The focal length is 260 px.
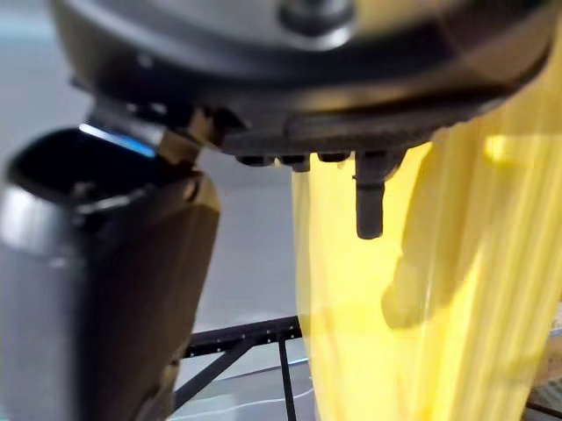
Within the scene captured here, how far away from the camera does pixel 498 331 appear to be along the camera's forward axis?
9.5 centimetres

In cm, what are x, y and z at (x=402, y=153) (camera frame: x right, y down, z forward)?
(3.6, -2.0, 8.3)

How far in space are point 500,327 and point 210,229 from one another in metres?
0.105

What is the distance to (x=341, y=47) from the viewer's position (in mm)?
45

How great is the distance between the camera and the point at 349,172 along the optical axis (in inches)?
7.06

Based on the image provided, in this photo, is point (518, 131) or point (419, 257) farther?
point (419, 257)

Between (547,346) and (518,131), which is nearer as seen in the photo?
(518,131)

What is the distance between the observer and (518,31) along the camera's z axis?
0.143 ft

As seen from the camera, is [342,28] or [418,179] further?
[418,179]

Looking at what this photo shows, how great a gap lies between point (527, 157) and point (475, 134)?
0.015 m

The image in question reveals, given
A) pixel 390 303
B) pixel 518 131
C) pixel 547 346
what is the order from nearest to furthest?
pixel 518 131, pixel 547 346, pixel 390 303

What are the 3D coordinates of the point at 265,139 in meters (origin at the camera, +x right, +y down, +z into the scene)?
(-0.005, -0.019, 0.062)

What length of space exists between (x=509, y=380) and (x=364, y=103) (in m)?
0.124

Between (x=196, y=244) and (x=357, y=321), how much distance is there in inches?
6.05

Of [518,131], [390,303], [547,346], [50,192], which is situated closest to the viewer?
[50,192]

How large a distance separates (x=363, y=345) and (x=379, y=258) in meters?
0.073

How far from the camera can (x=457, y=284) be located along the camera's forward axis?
0.093 m

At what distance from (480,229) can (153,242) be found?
9.1cm

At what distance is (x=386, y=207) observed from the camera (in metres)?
0.129

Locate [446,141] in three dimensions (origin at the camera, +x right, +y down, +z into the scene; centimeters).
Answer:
(5.1, -2.5, 8.5)

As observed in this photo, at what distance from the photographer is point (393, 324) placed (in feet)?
0.443

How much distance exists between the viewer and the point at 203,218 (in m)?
0.060

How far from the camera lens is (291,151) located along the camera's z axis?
6.9cm
